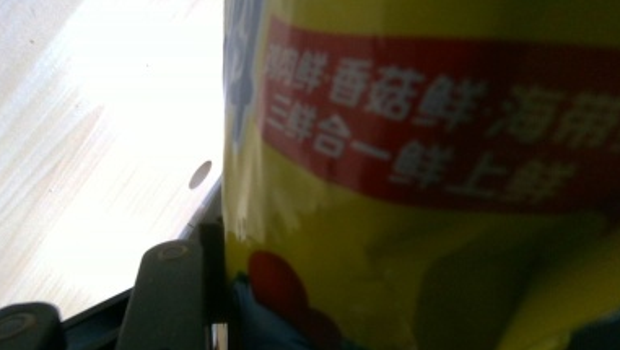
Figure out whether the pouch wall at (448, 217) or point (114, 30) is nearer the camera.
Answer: pouch wall at (448, 217)
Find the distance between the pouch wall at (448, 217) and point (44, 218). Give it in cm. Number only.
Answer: 32.1
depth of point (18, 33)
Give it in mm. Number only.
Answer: 173
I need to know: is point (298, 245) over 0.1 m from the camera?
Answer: No
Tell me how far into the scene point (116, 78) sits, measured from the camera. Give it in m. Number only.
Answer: 0.255
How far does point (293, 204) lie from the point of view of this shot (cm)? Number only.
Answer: 6.2
